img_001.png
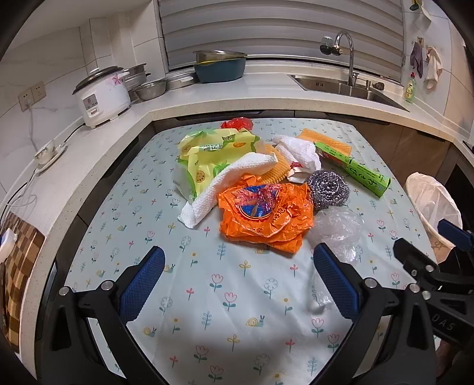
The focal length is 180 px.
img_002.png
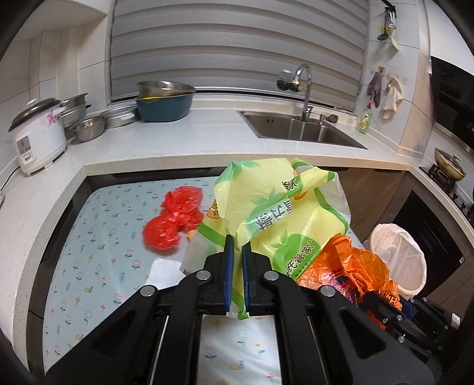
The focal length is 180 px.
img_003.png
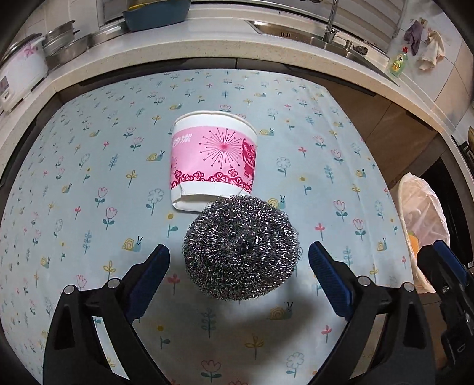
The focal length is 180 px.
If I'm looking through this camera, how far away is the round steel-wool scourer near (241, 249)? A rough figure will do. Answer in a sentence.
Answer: The round steel-wool scourer near (241, 249) sits about 10 cm away.
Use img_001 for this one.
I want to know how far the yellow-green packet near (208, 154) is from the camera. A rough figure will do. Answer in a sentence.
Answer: The camera is 29 cm from the yellow-green packet near (208, 154).
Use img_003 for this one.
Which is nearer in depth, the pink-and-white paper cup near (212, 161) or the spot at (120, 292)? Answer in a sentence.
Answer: Pretty sure it's the spot at (120, 292).
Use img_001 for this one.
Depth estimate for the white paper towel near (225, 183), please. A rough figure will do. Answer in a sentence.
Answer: Its depth is about 28 cm.
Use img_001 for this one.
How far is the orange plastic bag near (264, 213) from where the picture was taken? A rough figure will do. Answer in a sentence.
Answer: Its depth is about 24 cm.
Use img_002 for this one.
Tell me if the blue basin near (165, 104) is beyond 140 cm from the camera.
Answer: no
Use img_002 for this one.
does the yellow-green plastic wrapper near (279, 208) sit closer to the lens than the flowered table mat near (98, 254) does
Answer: yes
